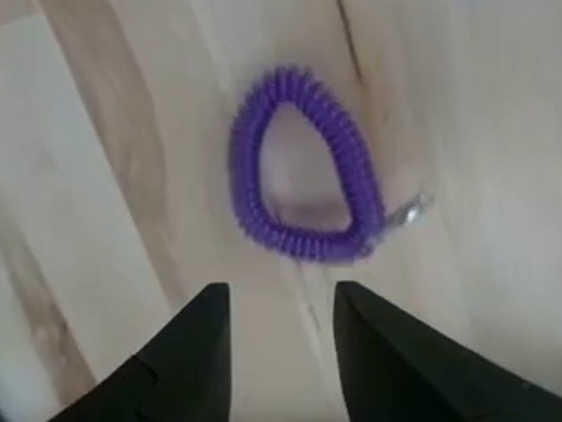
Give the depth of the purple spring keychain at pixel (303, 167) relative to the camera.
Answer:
About 16.7 cm.
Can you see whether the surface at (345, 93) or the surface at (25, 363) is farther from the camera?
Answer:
The surface at (25, 363).
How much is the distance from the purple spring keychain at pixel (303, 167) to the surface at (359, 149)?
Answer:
About 2.0 cm.
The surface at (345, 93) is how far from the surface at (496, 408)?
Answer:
About 10.8 cm.
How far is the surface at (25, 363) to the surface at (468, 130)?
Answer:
About 18.5 cm.
